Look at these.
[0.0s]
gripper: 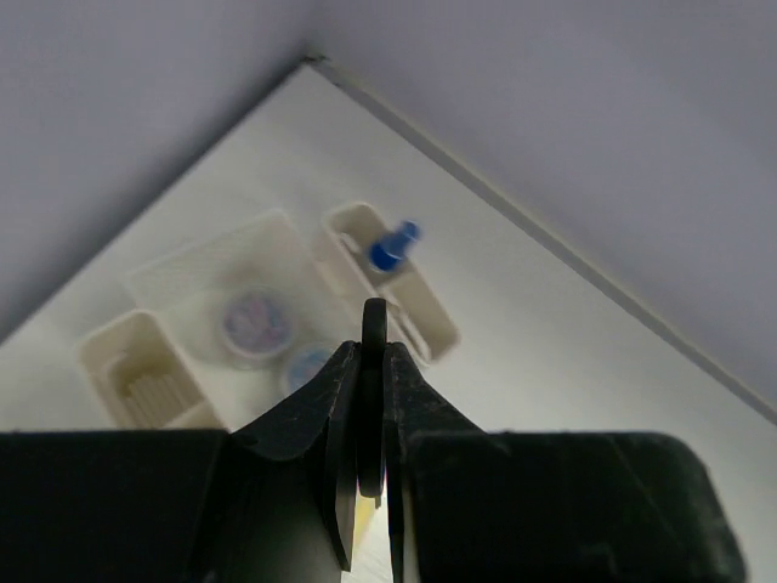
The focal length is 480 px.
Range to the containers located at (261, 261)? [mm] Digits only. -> 387
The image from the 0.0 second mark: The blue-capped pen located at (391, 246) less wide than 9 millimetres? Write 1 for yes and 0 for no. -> 0
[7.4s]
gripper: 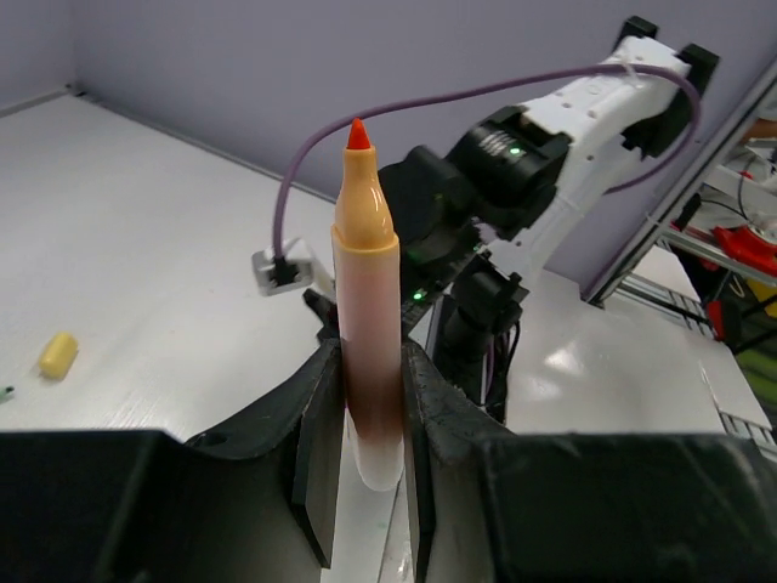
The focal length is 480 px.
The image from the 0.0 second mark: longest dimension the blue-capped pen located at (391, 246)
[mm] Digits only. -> 42
